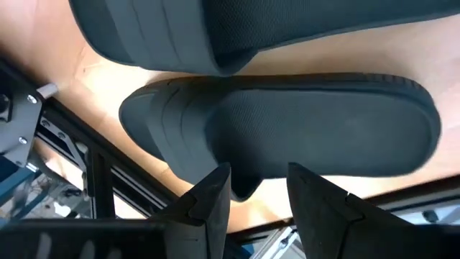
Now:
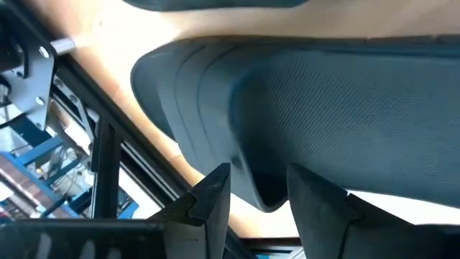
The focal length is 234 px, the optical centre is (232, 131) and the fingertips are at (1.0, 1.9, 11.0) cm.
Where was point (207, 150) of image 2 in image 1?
[190, 164]
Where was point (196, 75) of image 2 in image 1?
[176, 112]
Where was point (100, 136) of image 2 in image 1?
[92, 164]
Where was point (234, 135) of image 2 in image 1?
[211, 152]
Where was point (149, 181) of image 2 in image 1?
[138, 197]
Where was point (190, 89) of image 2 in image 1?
[173, 122]
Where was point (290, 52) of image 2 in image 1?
[240, 88]
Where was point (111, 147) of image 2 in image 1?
[103, 172]
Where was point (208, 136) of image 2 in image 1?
[190, 153]
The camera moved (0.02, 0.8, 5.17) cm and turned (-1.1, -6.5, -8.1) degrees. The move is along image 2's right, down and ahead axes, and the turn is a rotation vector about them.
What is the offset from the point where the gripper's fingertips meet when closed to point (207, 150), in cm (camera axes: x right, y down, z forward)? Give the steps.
Same point in image 1: (190, 164)
Lens distortion: small
Without the rotation = (190, 164) rotated by (1.1, 6.5, 8.1) degrees = (213, 155)
Disparity in x = 213 − 207 = 6 px, too small to triangulate
Estimated depth ≈ 14.3 cm
Right of the camera = (x − centre x) × depth ÷ focal length = (207 − 232) × 14.3 ÷ 234 = -1.5 cm
Down from the camera = (y − centre y) × depth ÷ focal length = (150 − 131) × 14.3 ÷ 234 = 1.2 cm
Offset = (right, down, depth) − fingertips = (-1.5, 1.2, 14.3) − (1.0, 1.9, 11.0) = (-2.5, -0.7, 3.3) cm
Between the fingers? no
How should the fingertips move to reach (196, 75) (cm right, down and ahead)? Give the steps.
Same point in image 1: (176, 112)
Lens distortion: small
Without the rotation = (176, 112) rotated by (1.1, 6.5, 8.1) degrees = (207, 102)
Disparity in y = 102 − 75 = 27 px
Pixels from centre = 102 − 131 = -29 px
Depth = (focal length × move down − pixels from centre × move ahead) ÷ disparity = (234 × 0.8 − (-29) × 5.17) ÷ 27 = (187.2 − (-149.93)) ÷ 27 = 337.13 ÷ 27 = 12.5 cm
Right of the camera = (x − centre x) × depth ÷ focal length = (196 − 232) × 12.5 ÷ 234 = -1.9 cm
Down from the camera = (y − centre y) × depth ÷ focal length = (75 − 131) × 12.5 ÷ 234 = -3.0 cm
Offset = (right, down, depth) − fingertips = (-1.9, -3.0, 12.5) − (1.0, 1.9, 11.0) = (-2.9, -4.9, 1.5) cm
Between the fingers? no
